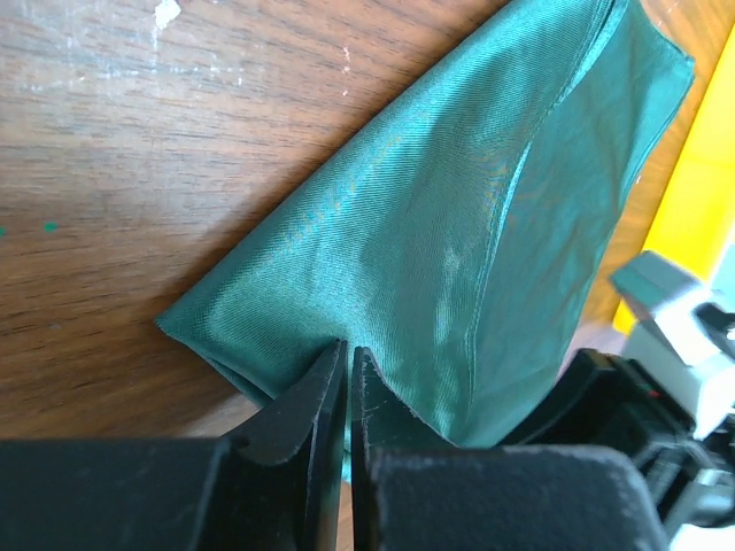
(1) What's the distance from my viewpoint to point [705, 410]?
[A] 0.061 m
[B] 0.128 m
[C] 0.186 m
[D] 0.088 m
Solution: [C] 0.186 m
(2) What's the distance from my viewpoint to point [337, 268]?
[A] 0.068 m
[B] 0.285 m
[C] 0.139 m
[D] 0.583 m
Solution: [C] 0.139 m
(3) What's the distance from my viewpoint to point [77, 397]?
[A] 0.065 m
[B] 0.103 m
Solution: [B] 0.103 m
